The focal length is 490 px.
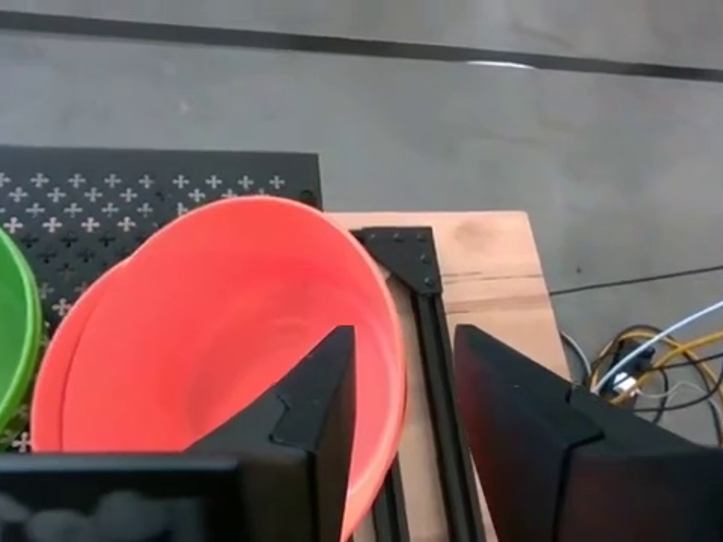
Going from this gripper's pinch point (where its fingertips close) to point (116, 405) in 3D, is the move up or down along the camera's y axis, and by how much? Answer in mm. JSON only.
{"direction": "down", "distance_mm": 27}

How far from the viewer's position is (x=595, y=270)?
5.022 ft

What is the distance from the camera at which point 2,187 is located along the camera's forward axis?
0.231 m

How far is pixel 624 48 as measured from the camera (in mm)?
1974

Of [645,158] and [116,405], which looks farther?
[645,158]

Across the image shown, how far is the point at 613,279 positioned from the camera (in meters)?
1.531

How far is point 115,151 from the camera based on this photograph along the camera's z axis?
0.248 meters

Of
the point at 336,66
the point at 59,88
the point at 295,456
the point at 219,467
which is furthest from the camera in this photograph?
the point at 336,66

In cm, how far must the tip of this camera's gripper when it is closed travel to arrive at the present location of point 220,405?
10.0

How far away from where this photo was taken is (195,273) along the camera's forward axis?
181mm

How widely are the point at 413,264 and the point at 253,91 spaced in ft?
4.248

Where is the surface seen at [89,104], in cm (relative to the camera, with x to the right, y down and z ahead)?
(-76.5, -46.9, 138.2)

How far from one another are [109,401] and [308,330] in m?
0.070

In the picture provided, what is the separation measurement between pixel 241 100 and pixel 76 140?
0.470 meters

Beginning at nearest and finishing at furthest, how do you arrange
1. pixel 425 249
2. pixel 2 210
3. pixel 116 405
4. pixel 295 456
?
pixel 295 456, pixel 116 405, pixel 2 210, pixel 425 249

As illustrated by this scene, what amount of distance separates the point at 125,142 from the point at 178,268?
53.73 inches

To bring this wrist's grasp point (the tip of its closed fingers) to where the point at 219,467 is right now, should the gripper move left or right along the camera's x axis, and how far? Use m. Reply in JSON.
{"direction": "left", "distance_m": 0.023}

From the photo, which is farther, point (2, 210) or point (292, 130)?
point (292, 130)

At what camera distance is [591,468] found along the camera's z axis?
0.180ft

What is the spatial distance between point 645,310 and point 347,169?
1036 millimetres

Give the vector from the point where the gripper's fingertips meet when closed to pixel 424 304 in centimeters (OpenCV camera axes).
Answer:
(3.8, 0.9, 28.8)

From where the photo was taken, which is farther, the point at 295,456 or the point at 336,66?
the point at 336,66

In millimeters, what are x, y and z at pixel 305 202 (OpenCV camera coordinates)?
(-30, -36, 259)

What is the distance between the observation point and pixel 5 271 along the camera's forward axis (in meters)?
0.198

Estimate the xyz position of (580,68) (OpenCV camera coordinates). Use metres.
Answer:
(0.851, -0.787, 1.874)

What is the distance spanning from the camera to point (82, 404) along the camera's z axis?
0.159 m

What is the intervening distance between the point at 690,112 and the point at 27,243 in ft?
7.616
